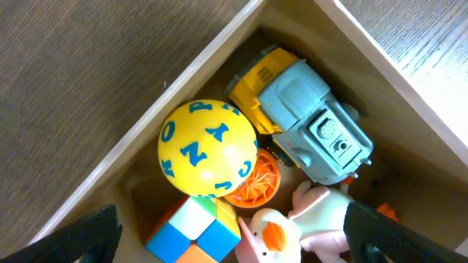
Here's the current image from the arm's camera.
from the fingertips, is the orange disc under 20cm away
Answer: yes
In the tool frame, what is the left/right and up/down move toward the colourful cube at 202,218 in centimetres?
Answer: left by 2.2, down by 5.6
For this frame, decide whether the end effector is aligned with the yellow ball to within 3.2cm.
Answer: yes
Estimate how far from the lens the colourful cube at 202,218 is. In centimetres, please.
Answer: 16.7
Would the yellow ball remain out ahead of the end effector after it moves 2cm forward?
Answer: yes
